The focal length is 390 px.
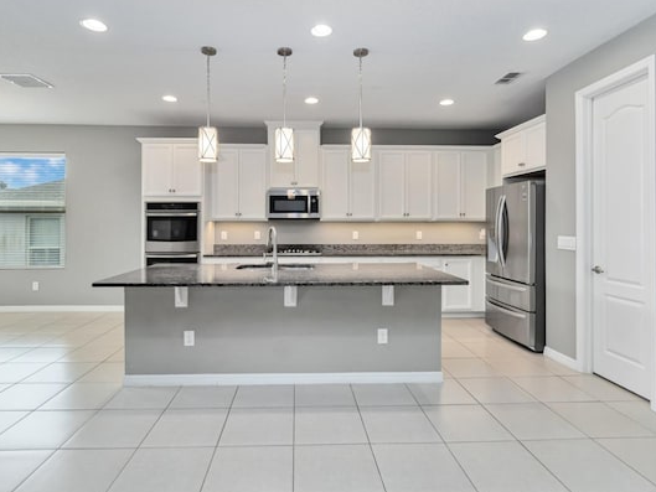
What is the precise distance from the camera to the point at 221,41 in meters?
3.09

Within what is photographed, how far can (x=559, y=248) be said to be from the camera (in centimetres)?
377

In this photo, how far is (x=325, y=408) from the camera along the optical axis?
109 inches

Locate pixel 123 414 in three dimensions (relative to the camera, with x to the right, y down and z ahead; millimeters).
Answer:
(-1387, 1139, 2628)

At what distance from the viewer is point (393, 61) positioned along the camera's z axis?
3.53 meters

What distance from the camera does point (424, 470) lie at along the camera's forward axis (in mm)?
2072

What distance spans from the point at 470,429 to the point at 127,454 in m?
2.03

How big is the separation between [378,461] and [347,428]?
1.26 feet

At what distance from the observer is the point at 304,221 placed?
19.1 ft

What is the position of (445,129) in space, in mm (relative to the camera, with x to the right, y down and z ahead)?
(1769, -1765, 5996)

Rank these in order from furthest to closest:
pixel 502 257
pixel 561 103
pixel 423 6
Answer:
pixel 502 257, pixel 561 103, pixel 423 6

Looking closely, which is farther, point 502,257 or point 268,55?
point 502,257

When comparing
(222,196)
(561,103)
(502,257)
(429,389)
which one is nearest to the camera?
(429,389)

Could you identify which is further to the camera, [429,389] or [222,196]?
[222,196]

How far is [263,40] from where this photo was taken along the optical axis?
3080 millimetres

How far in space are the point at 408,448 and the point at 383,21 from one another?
283 centimetres

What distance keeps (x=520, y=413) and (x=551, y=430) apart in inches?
9.5

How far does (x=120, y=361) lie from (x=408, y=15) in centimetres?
380

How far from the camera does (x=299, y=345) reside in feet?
10.6

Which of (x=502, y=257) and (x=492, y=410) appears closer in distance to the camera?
(x=492, y=410)

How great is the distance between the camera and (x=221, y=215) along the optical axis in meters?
5.40

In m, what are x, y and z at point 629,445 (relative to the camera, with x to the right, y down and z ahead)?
(1.72, 1.14, 2.35)

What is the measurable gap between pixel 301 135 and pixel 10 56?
318 cm
